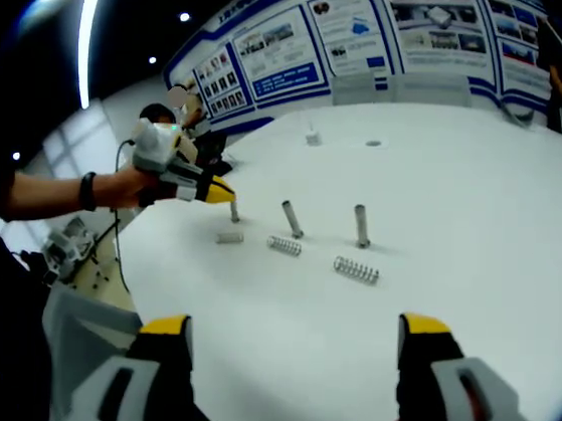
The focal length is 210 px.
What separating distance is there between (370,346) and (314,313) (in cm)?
6.7

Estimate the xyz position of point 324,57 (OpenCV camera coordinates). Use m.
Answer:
(0.424, -1.640, 1.790)

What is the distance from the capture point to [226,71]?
2621 mm

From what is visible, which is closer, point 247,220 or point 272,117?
point 247,220

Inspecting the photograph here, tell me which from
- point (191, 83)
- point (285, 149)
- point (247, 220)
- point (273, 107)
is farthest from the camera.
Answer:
point (191, 83)

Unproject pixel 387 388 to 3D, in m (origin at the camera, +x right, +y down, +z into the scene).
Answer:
(0.083, 0.143, 0.107)

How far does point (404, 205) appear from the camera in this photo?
271mm

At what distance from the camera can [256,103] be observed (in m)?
2.748

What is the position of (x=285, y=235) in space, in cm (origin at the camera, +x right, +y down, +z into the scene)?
(0.6, 3.7, 30.9)

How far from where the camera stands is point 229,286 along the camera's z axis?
0.261m

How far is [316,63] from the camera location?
74.42 inches

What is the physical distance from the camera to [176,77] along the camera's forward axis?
10.910ft

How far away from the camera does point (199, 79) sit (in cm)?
301.8

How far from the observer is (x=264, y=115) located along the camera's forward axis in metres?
2.804

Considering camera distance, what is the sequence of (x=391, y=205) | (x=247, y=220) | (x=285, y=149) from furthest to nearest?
(x=285, y=149) > (x=247, y=220) > (x=391, y=205)

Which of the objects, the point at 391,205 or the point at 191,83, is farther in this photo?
the point at 191,83

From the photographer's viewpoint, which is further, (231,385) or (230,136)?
(230,136)

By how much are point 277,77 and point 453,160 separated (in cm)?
254.1

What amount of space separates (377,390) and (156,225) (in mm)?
604

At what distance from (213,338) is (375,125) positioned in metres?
0.690

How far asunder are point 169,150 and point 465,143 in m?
0.626

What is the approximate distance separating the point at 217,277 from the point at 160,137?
0.218 metres

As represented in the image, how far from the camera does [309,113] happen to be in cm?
105.1
